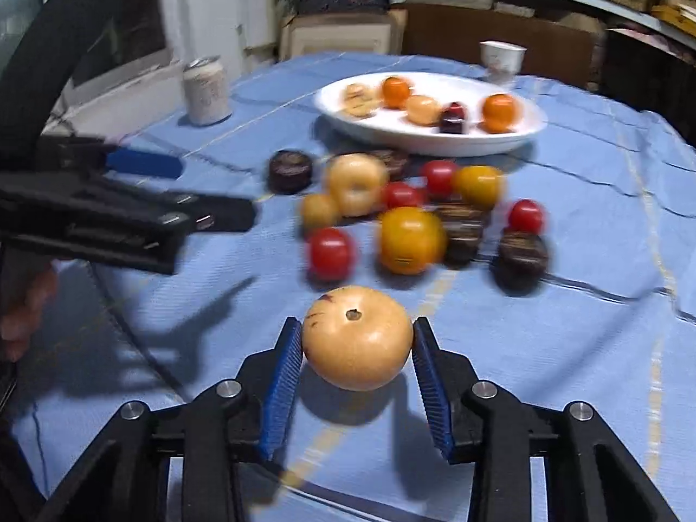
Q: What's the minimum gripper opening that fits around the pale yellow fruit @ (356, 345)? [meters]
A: roughly 0.04 meters
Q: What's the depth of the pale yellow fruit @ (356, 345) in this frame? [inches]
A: roughly 4 inches
